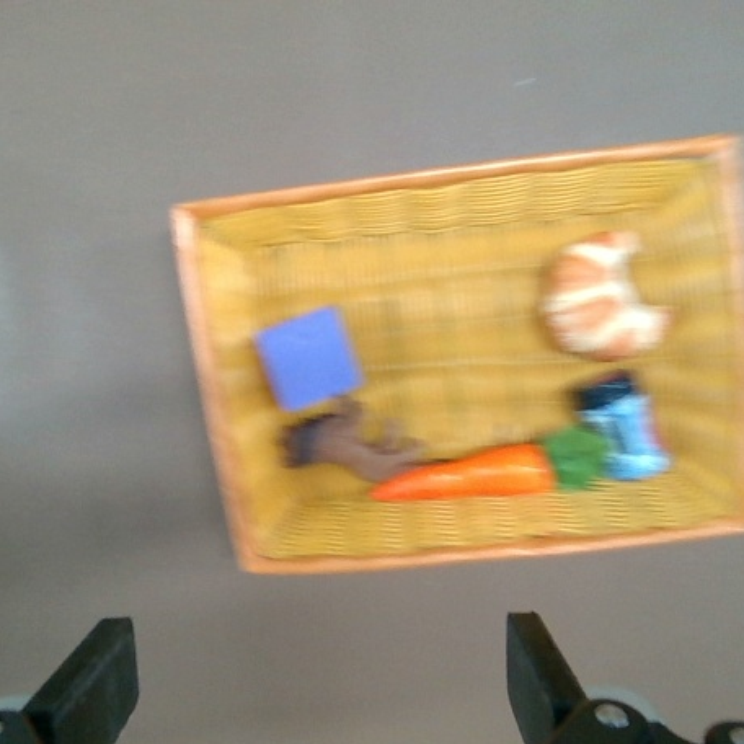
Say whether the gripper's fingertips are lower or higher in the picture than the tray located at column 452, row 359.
lower

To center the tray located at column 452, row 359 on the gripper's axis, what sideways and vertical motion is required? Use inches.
3 in right, 2 in up

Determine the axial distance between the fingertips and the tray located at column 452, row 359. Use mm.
about 352 mm

